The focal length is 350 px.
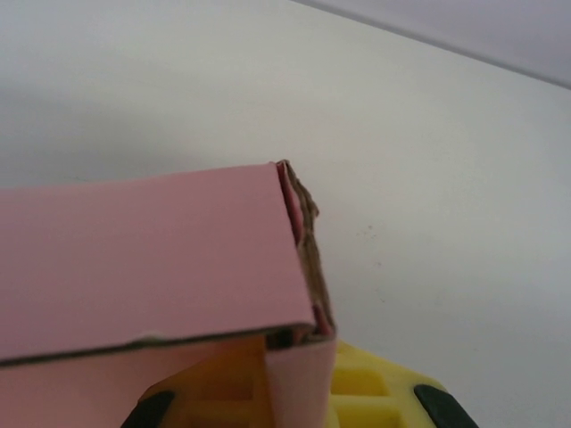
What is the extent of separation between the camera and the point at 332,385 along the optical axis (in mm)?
71

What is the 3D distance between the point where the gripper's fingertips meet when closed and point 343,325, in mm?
155

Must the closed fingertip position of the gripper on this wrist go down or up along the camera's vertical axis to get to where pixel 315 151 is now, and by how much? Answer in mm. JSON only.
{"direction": "up", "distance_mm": 89}

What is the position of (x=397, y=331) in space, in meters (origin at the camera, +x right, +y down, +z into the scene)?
(0.079, 0.084, 0.248)

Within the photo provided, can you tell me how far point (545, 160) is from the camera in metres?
0.38

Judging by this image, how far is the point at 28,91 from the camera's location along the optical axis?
24.7cm

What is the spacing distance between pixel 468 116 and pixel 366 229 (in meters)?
0.21

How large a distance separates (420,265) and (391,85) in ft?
0.64

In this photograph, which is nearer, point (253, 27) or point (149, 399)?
point (149, 399)

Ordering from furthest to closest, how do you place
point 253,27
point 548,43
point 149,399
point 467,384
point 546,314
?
point 548,43 → point 253,27 → point 546,314 → point 467,384 → point 149,399

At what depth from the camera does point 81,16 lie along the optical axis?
11.41 inches

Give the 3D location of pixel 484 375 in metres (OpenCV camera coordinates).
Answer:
(0.144, 0.118, 0.252)

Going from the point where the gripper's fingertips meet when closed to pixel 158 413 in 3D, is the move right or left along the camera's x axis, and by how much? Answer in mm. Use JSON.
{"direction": "left", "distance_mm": 23}

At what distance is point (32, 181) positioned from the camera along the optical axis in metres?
0.22

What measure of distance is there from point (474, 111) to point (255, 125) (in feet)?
0.84

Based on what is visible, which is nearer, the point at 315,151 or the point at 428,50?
the point at 315,151

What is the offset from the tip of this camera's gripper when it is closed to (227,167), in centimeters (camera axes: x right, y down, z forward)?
(-4.7, -7.1, 17.4)

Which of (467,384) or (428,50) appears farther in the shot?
(428,50)

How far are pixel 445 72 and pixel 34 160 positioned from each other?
414 mm

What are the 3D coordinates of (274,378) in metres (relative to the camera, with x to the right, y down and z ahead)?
(-0.003, 0.033, 0.069)

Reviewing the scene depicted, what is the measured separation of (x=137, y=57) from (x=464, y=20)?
354 mm

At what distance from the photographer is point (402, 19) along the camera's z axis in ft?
1.31

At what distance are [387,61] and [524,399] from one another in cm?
33.6

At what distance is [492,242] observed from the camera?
310mm

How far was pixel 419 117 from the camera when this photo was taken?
1.166ft

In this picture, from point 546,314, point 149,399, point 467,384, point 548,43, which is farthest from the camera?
point 548,43

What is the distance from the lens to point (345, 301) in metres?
0.25
